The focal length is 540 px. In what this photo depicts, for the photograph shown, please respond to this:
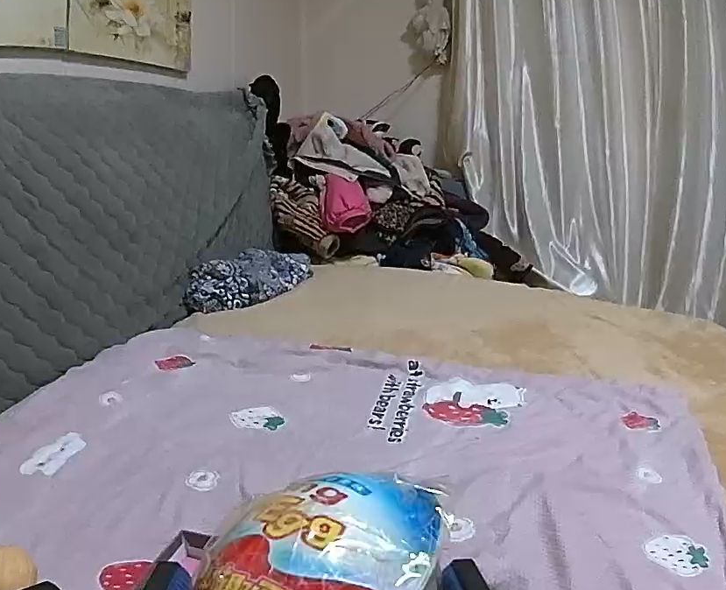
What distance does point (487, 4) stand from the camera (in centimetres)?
225.7

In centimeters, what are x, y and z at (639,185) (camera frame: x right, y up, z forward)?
(127.8, 58.1, 226.0)

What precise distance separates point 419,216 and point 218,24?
3.495ft

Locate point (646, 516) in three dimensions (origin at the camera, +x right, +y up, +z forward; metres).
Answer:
(0.316, -0.219, 0.492)

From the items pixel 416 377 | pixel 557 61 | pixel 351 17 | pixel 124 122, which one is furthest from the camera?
pixel 351 17

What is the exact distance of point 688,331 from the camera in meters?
1.259

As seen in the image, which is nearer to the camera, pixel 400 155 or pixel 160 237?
pixel 160 237

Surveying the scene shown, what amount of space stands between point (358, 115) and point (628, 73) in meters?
1.331

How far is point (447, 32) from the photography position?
94.93 inches

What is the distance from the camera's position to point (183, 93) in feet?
5.031

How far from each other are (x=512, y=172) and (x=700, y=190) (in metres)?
0.944

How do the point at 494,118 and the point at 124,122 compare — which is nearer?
the point at 124,122

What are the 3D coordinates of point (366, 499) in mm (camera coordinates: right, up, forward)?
(1, -41, 103)

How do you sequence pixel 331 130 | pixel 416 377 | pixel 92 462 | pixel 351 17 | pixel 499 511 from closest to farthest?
pixel 499 511 < pixel 92 462 < pixel 416 377 < pixel 331 130 < pixel 351 17

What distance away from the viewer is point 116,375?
30.68 inches

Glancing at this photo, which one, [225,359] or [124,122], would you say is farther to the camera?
[124,122]

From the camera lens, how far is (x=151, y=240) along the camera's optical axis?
3.867 feet

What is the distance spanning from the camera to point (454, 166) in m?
2.512

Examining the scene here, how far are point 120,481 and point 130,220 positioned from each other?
734 mm

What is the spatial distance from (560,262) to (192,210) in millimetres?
1603

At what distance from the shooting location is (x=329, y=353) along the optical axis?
902 mm

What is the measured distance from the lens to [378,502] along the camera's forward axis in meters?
0.103

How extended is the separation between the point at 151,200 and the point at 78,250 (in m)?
0.278
